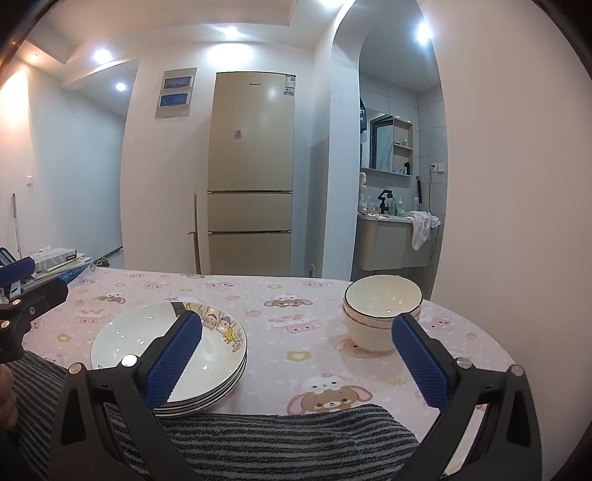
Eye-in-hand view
The point at (270, 93) is at a depth of 3.9 ft.
Looking at the point at (430, 217) and the point at (114, 242), what sits nearer the lens is the point at (430, 217).
The estimated distance from the point at (428, 88) to the point at (114, 242) is 15.9 ft.
Of the point at (109, 172) and the point at (428, 88), the shallower in depth is the point at (428, 88).
